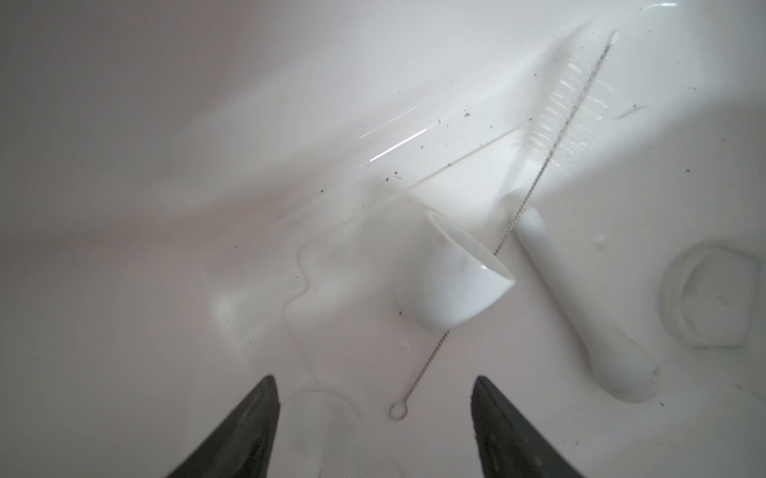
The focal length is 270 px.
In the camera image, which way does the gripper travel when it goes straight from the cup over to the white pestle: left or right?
Right
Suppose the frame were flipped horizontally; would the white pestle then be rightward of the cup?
No
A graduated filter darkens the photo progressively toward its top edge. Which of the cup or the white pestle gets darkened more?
The cup
